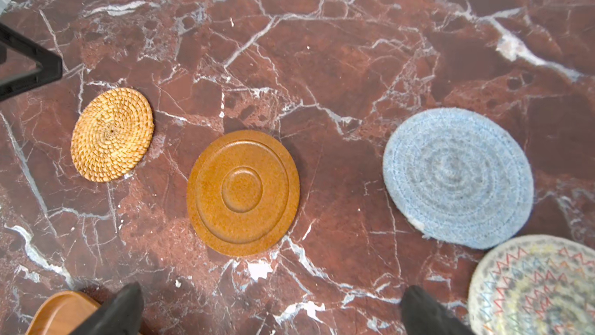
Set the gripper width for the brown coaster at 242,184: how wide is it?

It's about 10.8 cm across.

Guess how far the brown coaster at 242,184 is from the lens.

Approximately 24.8 cm.

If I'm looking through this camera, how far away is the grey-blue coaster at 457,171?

The grey-blue coaster at 457,171 sits about 21.4 cm away.

